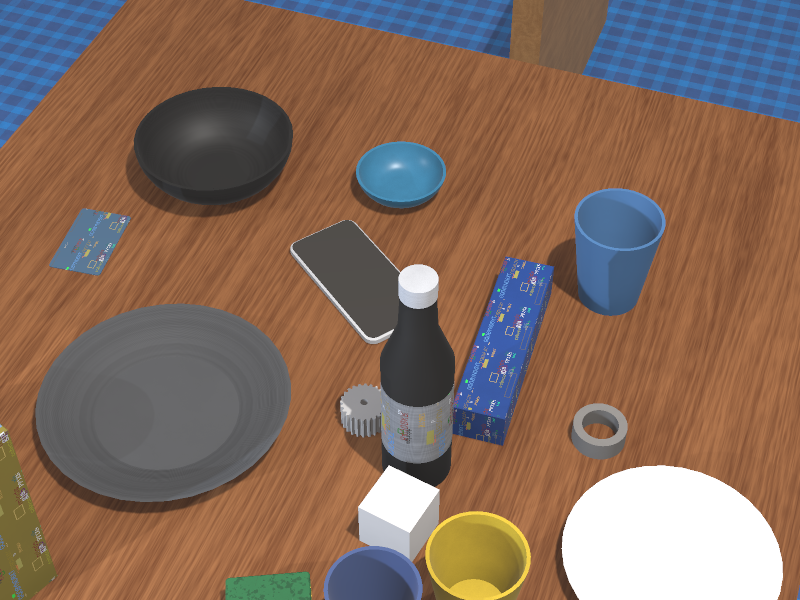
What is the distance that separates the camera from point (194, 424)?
4.059 ft

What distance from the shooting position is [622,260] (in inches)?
49.61

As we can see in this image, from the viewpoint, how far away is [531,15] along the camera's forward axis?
224.9 cm

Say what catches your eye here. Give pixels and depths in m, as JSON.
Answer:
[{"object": "bottle", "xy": [417, 383], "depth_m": 1.090}, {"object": "phone", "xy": [353, 277], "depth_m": 1.354}]

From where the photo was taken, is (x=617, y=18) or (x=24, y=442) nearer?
(x=24, y=442)

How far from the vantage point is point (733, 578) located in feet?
3.700

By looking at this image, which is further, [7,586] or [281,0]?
[281,0]

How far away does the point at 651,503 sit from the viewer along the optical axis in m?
1.174

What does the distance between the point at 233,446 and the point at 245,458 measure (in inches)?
1.08

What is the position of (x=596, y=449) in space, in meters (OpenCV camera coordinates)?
(0.170, 0.129, 1.206)

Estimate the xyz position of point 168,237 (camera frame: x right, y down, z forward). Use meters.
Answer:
(-0.233, -0.063, 1.404)

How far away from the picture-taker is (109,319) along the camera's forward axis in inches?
50.98

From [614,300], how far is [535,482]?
0.689ft

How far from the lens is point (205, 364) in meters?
1.285

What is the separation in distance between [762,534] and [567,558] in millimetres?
163

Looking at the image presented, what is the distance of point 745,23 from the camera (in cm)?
289.6

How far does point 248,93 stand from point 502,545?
0.612 metres
